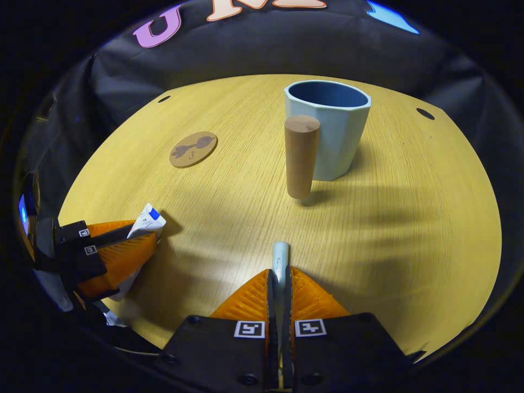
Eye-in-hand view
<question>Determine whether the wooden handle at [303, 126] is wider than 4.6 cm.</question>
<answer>nope</answer>
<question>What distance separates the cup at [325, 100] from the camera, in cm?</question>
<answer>Depth: 16.2 cm.</answer>
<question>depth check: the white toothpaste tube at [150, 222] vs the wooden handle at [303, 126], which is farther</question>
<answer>The white toothpaste tube is the farther one.</answer>
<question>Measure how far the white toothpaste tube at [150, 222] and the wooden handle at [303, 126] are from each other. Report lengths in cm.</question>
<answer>About 18.7 cm apart.</answer>
